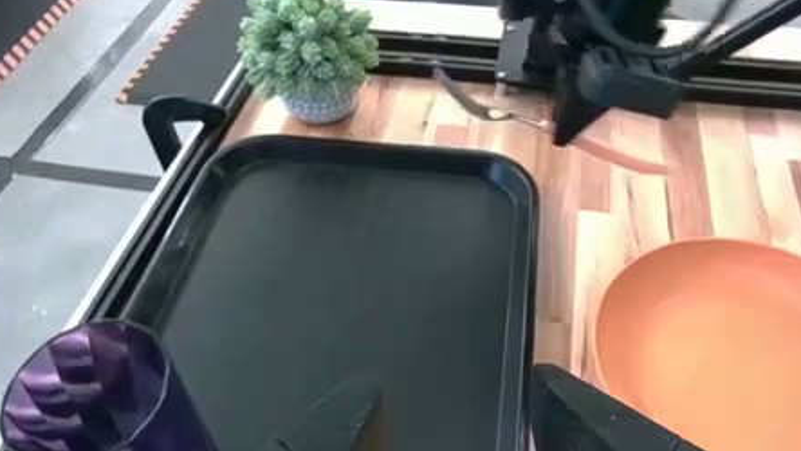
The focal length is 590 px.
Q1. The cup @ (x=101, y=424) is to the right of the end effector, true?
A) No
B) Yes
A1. A

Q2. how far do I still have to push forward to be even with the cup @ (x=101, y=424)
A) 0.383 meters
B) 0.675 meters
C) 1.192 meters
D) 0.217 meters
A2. D

